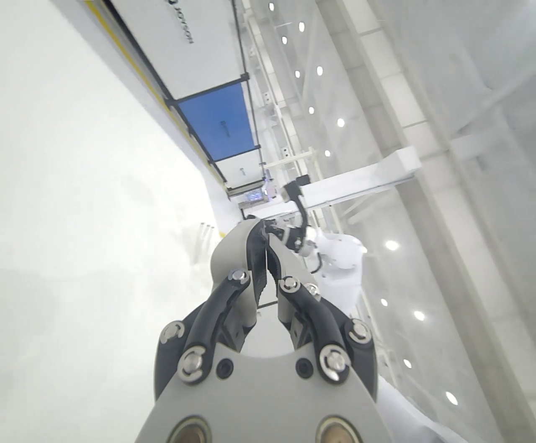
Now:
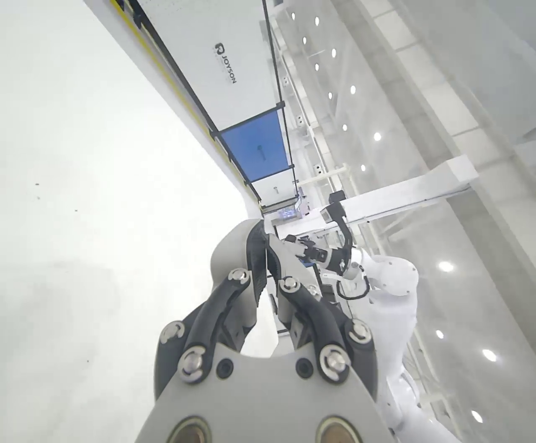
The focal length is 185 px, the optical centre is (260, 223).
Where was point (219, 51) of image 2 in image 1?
[171, 1]
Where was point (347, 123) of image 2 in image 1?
[314, 106]
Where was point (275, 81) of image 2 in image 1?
[239, 49]
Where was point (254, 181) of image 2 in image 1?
[218, 160]
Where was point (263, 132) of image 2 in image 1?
[226, 106]
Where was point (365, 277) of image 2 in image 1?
[318, 253]
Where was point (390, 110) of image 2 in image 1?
[353, 97]
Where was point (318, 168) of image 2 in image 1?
[285, 151]
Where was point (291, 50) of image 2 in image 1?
[257, 16]
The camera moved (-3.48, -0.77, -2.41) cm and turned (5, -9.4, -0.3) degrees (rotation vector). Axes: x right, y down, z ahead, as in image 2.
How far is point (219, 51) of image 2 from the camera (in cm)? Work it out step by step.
In image 1: (171, 1)
Lens distortion: small
Without the rotation = (171, 1) rotated by (-5, 9.4, 0.3) degrees = (213, 47)
Shift in x = 213 − 219 = -6 px, too small to triangulate
Depth ≈ 136.7 cm
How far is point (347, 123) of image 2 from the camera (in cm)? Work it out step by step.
In image 1: (314, 106)
Lens distortion: small
Without the rotation = (314, 106) rotated by (-5, 9.4, 0.3) degrees = (346, 121)
Shift in y = 121 − 123 = -2 px, too small to triangulate
Depth ≈ 425.9 cm
